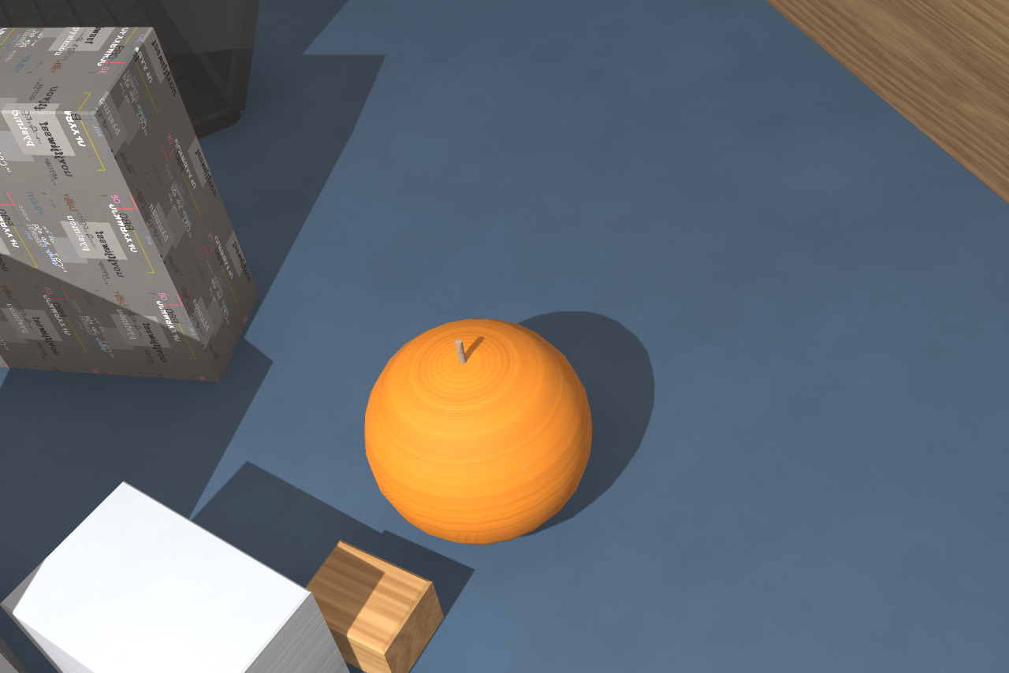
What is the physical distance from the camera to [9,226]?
0.46m

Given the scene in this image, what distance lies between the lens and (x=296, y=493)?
0.46 meters

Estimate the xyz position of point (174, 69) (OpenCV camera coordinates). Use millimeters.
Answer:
(-190, -153, 663)

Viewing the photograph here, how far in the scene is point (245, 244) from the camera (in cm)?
57.0

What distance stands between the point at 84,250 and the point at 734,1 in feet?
1.30

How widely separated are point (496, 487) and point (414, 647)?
66 millimetres

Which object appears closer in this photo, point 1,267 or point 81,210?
point 81,210

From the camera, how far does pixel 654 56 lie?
2.087ft

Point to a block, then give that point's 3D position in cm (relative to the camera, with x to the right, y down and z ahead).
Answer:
[375,609], at (-4.4, 9.3, 39.1)

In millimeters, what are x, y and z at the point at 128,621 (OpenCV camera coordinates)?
(-116, 88, 357)

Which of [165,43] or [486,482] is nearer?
[486,482]

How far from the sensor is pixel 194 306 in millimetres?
482

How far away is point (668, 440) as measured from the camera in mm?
458

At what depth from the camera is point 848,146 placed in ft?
1.85

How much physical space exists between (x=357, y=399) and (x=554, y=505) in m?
0.12

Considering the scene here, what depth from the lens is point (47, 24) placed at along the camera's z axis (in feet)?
2.36

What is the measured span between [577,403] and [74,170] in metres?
0.20

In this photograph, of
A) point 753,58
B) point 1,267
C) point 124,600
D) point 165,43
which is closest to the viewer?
point 124,600
